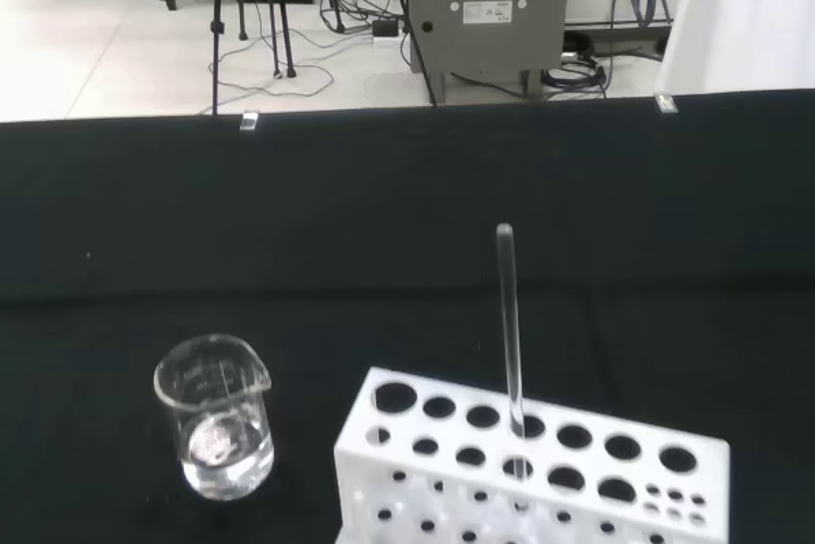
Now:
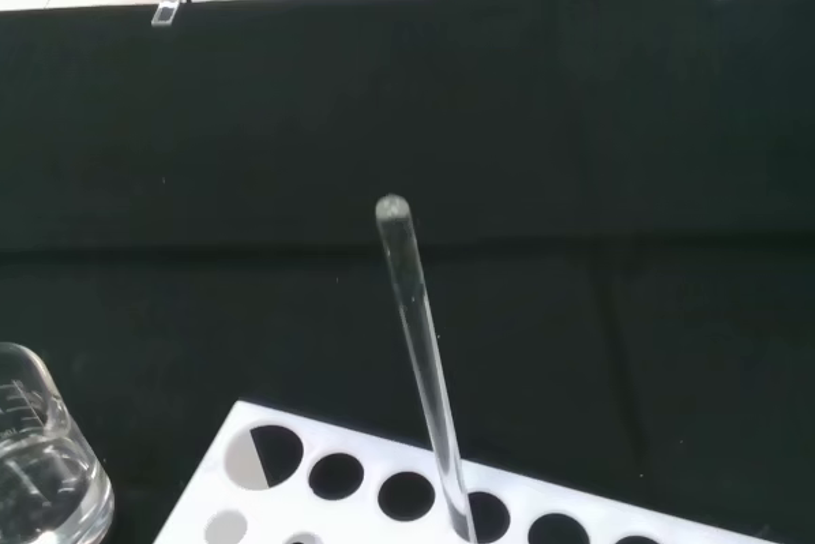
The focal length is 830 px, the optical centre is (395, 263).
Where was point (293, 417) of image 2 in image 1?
[409, 377]
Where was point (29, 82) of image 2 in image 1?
[154, 174]
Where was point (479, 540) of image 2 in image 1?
[527, 438]
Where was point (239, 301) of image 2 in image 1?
[337, 325]
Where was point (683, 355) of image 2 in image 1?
[646, 356]
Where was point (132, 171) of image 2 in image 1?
[245, 238]
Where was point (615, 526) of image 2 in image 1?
[606, 429]
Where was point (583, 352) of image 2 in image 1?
[579, 355]
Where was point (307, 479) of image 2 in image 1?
[422, 409]
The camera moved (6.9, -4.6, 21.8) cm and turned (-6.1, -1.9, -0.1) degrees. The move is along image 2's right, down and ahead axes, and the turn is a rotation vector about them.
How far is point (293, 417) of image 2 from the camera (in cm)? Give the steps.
Same point in image 1: (409, 377)
Lens distortion: small
Without the rotation = (409, 377) rotated by (6.1, 1.9, 0.1) degrees = (436, 288)
Shift in x = 436 - 293 = 143 px
Pixels from centre = 436 - 395 = 41 px
Depth = (focal length * move right - pixels from centre * move ahead) / shift = (830 * 6.9 - 41 * 21.8) / 143 = (5727 - 893.8) / 143 = 4833.2 / 143 = 33.8 cm
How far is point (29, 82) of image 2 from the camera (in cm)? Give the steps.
Same point in image 1: (154, 174)
Lens distortion: small
Without the rotation = (154, 174) rotated by (6.1, 1.9, 0.1) degrees = (180, 84)
Shift in x = 180 - 29 = 151 px
Pixels from centre = 180 - 395 = -215 px
Depth = (focal length * move right - pixels from centre * move ahead) / shift = (830 * 6.9 - (-215) * 21.8) / 151 = (5727 - (-4687)) / 151 = 10414 / 151 = 69.0 cm
